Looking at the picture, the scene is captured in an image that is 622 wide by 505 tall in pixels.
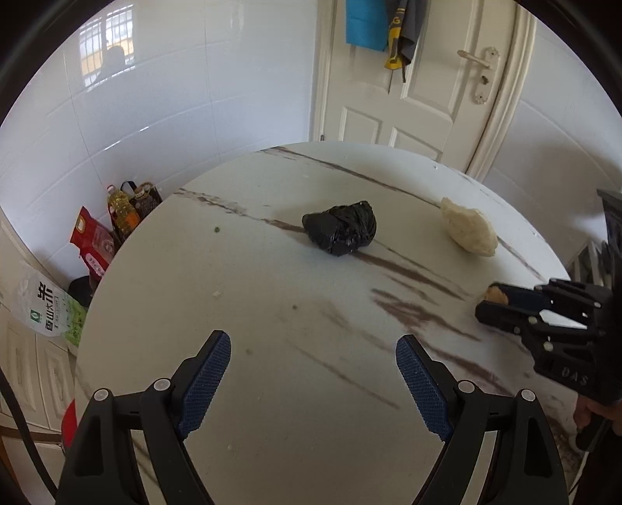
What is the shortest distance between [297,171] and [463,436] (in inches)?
11.22

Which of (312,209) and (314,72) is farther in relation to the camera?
(314,72)

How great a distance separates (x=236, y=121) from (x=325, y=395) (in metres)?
1.256

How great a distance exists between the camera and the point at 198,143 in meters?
0.968

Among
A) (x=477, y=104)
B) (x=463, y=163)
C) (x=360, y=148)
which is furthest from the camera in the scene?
(x=463, y=163)

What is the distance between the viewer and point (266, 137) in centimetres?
119.6

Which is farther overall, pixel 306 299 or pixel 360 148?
pixel 360 148

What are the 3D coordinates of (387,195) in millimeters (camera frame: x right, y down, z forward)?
(84, -84, 255)

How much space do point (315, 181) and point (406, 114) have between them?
2.898ft

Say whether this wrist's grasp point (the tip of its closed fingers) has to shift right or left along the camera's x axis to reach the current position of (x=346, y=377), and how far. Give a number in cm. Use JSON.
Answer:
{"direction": "right", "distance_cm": 2.2}

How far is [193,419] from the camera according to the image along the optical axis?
6.7cm

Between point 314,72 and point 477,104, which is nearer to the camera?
point 477,104

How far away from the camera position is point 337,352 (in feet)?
0.505

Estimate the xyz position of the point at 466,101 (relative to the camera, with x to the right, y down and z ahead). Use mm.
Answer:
(551, -606, 581)

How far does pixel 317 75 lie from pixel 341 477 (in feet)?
4.871

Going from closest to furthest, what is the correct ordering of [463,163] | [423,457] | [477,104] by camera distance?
[423,457] < [477,104] < [463,163]

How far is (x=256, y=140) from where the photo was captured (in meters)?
1.168

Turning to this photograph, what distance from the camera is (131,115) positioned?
633 millimetres

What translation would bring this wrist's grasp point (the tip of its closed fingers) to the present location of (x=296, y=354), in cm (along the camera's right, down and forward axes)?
(-1.0, 1.9, 2.1)

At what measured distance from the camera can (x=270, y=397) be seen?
0.440 feet

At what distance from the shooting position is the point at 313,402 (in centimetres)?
13.4

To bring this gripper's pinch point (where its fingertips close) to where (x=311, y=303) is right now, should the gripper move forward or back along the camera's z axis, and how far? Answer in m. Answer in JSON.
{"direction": "forward", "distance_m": 0.043}

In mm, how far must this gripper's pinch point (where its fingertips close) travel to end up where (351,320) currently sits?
47

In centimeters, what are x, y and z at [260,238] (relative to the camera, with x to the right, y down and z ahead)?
(-4.5, -2.8, 20.7)

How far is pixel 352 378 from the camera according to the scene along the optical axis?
14.4 centimetres

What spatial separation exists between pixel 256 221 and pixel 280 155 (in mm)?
131

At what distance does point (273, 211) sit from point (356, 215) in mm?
84
